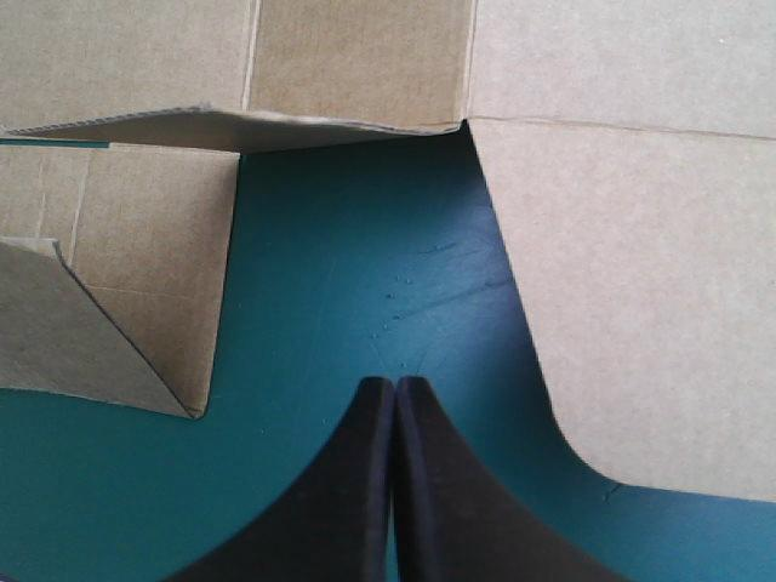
Distance from the claw tips to the smooth teal-green cover at (370, 269) is estimated at 11.6cm.
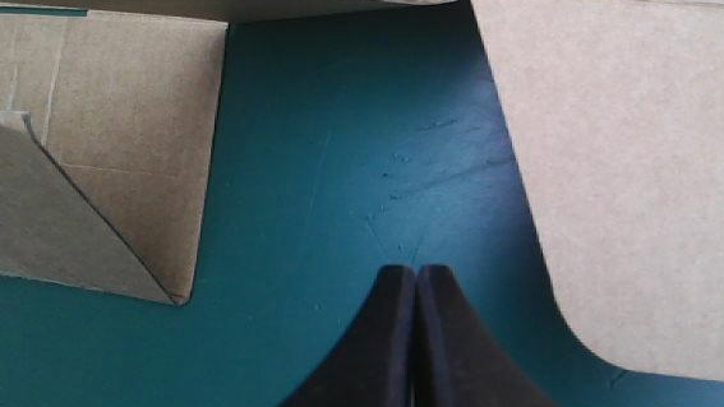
Distance from the claw tips to the smooth teal-green cover at (362, 152) is estimated at 11.7cm.
